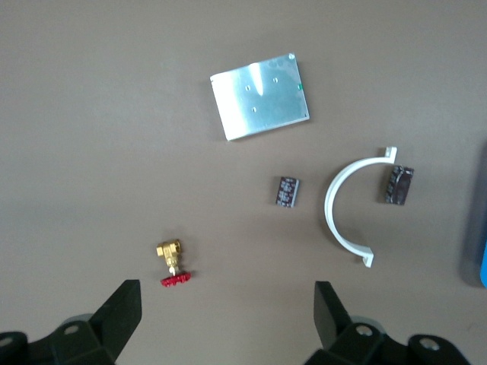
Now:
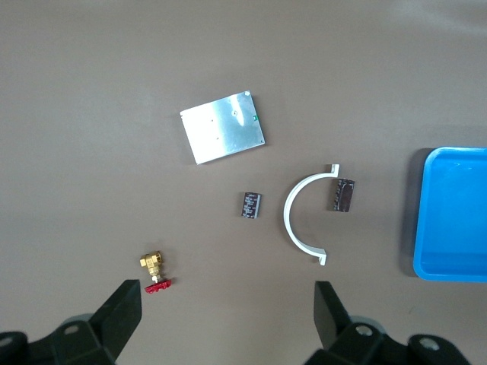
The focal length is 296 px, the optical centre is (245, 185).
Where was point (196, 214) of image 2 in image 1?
[223, 199]
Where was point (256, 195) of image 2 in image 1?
[294, 179]
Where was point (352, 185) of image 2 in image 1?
[411, 174]
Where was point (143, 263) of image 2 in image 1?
[160, 252]
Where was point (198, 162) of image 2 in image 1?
[228, 138]
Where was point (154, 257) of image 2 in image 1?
[173, 246]
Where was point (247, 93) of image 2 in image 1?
[292, 56]
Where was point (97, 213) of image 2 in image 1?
[110, 192]
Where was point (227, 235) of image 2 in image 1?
[258, 225]
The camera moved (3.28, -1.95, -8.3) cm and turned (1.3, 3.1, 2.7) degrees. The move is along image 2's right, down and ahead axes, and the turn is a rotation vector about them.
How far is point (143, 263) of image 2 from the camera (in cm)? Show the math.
In image 1: (160, 252)
Lens distortion: small
With the camera's turn undone = (160, 252) rotated by (-1.3, -3.1, -2.7) degrees = (145, 265)
Shift in x = 145 - 143 = 2 px, too small to triangulate
Depth by eye ≈ 57.6 cm
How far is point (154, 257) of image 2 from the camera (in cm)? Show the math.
In image 1: (173, 246)
Lens distortion: small
With the camera's turn undone = (173, 246) rotated by (-1.3, -3.1, -2.7) degrees = (159, 258)
Shift in x = 159 - 154 = 5 px, too small to triangulate
Depth by eye ≈ 57.5 cm
